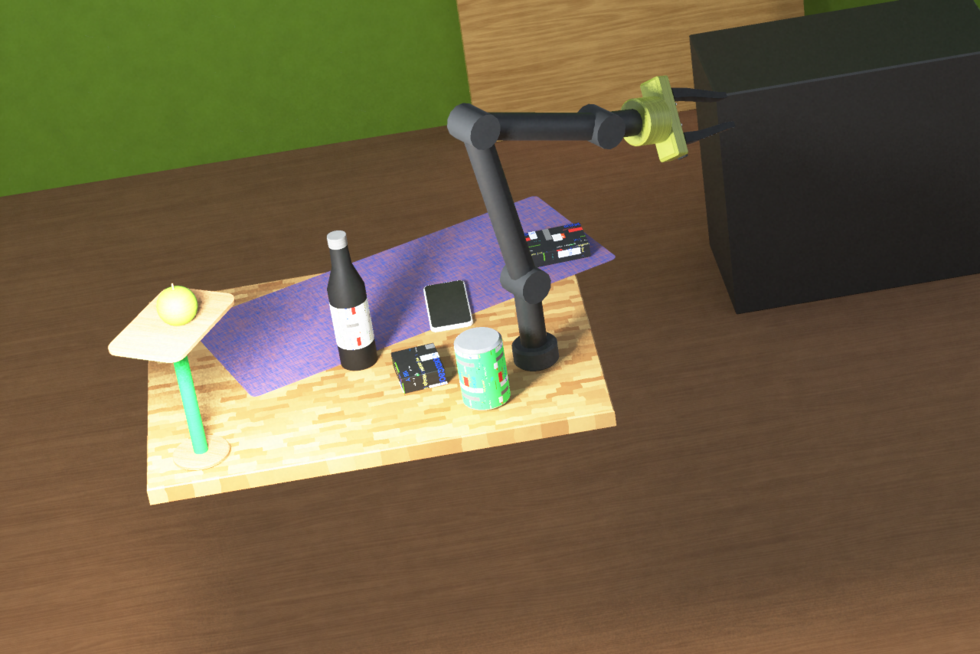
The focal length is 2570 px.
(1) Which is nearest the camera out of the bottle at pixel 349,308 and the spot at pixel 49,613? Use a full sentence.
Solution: Between the bottle at pixel 349,308 and the spot at pixel 49,613, the one more in the foreground is the bottle at pixel 349,308.
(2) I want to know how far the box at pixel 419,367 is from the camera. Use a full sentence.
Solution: The camera sees the box at pixel 419,367 at a depth of 401 centimetres.
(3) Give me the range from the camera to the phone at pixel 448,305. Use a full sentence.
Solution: The distance between the lens and the phone at pixel 448,305 is 420 centimetres.
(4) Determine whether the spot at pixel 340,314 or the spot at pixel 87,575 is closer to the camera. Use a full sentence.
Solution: For the spot at pixel 340,314 versus the spot at pixel 87,575, closer to the camera is the spot at pixel 340,314.
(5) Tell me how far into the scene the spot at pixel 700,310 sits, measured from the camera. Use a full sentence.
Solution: From the viewpoint of this photo, the spot at pixel 700,310 is 589 centimetres away.
